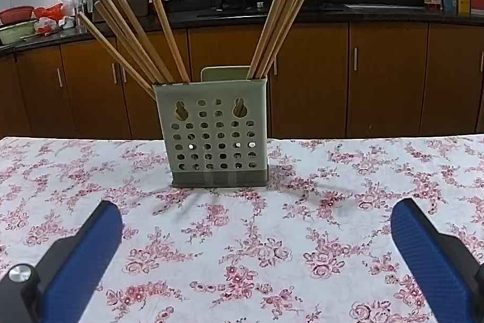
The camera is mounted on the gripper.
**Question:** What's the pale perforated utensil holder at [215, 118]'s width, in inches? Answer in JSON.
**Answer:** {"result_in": 5.1}

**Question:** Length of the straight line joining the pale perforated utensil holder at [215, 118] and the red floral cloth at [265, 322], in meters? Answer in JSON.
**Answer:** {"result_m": 0.234}

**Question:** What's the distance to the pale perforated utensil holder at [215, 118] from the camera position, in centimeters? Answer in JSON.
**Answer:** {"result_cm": 38.5}

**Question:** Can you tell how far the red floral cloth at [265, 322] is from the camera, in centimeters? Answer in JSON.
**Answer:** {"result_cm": 22.6}

